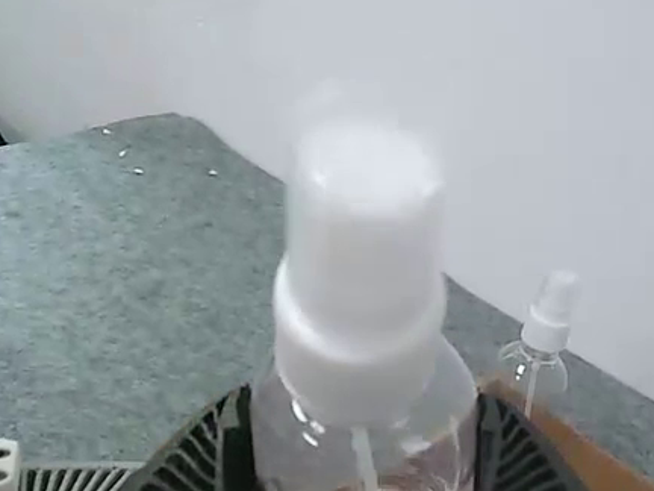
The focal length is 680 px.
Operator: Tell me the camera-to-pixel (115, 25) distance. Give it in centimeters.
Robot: 85.6
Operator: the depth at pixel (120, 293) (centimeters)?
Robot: 52.3
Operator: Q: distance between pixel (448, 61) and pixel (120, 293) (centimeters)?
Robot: 30.5
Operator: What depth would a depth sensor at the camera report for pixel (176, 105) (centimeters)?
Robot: 81.9
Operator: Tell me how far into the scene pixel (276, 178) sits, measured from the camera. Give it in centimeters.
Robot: 71.1
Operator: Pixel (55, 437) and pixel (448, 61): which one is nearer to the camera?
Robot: pixel (55, 437)
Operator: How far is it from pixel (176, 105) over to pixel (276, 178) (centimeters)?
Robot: 18.6
